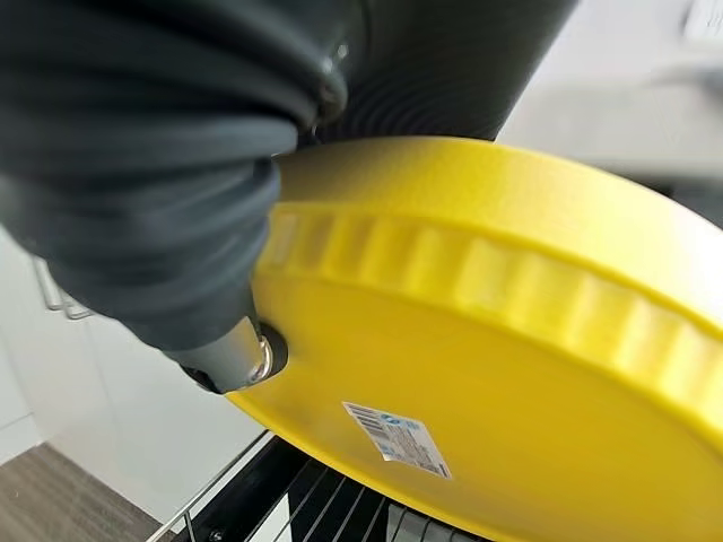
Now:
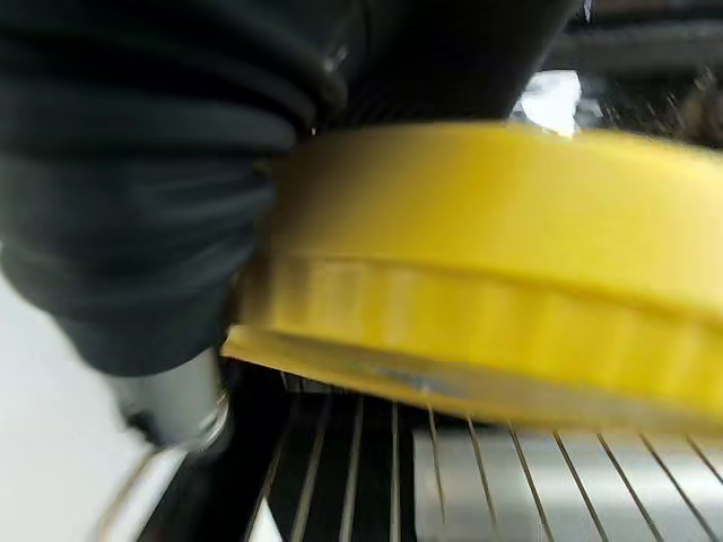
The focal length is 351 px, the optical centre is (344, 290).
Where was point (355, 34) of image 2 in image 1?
on the gripper
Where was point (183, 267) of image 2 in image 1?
on the gripper
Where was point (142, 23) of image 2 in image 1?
on the gripper
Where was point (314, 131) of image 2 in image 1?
on the gripper
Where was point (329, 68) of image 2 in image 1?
on the gripper
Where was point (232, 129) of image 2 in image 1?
on the gripper
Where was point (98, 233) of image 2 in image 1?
on the gripper
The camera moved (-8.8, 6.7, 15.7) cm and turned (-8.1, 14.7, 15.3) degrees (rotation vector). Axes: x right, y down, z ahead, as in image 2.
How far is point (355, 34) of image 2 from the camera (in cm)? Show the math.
Match in image 1: it moves with the camera, so can't triangulate
Estimated depth ≈ 5.7 cm
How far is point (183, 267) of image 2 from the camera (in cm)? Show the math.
Match in image 1: it moves with the camera, so can't triangulate
Estimated depth ≈ 5.9 cm
